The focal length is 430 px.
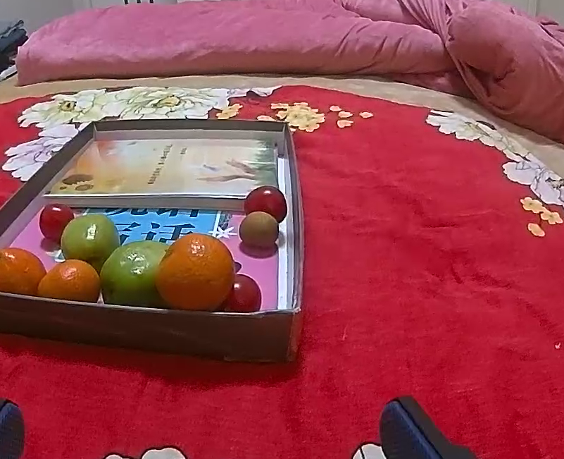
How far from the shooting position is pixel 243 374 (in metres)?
0.218

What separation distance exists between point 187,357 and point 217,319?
0.116ft

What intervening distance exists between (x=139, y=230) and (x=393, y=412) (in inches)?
10.29

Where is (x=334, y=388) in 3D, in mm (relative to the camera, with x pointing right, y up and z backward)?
(29, -79, -208)

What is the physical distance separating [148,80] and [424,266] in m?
0.658

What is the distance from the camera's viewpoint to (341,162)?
430 mm

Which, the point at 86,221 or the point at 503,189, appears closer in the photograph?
the point at 86,221

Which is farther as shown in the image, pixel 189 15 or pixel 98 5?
pixel 98 5

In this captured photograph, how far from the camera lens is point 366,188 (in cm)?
38.6

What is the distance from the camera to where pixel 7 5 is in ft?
6.873

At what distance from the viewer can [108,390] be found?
199 mm

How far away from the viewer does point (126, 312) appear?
20.7cm

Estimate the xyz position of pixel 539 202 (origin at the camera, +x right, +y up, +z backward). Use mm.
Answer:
(257, 33, -375)

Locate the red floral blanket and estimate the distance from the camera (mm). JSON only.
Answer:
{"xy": [422, 347], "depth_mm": 233}

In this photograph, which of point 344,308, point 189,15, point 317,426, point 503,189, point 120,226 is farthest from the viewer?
point 189,15

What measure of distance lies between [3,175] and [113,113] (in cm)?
19.7

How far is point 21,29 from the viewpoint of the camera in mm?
1912

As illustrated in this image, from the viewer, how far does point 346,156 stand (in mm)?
443
